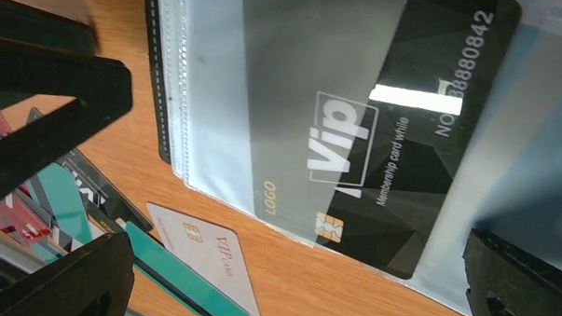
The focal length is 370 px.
Query: If a scanner moves across this frame left to right, which of the white card seen at column 208, row 246 or the black card seen at column 371, row 69 gets scanned earlier?
Result: the white card
Query: If the black card seen at column 371, row 69 were moved slightly rightward in the frame, would it get farther from the white card seen at column 208, row 246 in the image?
Result: yes
Query: First claim: the white card seen at column 208, row 246 is nearer the camera than the black card seen at column 371, row 69. Second claim: the black card seen at column 371, row 69 is nearer the camera than the white card seen at column 208, row 246. Which is true, the first claim or the second claim?
Result: the second claim
Query: A laser rangefinder at the camera fires one pulse that strikes both the white card seen at column 208, row 246 and the black card seen at column 371, row 69. Does the reflection off the white card seen at column 208, row 246 come back earlier?
Result: no
